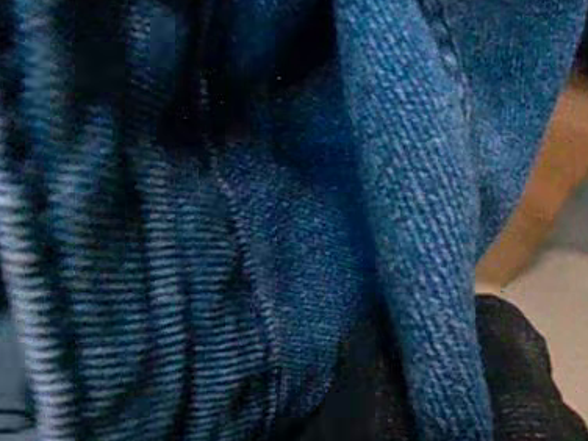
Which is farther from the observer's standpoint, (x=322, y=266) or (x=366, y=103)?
(x=322, y=266)

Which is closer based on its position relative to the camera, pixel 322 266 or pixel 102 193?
pixel 102 193

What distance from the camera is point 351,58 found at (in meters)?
0.06

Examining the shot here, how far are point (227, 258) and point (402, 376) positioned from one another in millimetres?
26

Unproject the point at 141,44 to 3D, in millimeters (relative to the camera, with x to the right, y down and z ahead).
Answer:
(-14, -17, 65)

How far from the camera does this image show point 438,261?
0.06m

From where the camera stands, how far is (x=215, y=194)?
7.7 centimetres

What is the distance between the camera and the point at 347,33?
0.209 ft

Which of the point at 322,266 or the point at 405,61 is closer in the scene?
the point at 405,61

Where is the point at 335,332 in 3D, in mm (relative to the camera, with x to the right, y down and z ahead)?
(6, 16, 91)

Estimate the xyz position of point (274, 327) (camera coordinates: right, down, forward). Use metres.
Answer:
(-0.002, 0.014, 0.084)

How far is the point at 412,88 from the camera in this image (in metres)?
0.06

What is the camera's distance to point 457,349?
59mm

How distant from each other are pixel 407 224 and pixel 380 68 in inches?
0.61

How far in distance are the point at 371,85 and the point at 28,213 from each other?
0.03 meters

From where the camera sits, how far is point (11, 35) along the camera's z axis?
0.06 m

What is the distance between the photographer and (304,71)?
3.05 inches

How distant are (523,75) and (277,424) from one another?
0.06 meters

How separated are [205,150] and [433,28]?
29mm

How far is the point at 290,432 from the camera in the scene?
0.300 ft
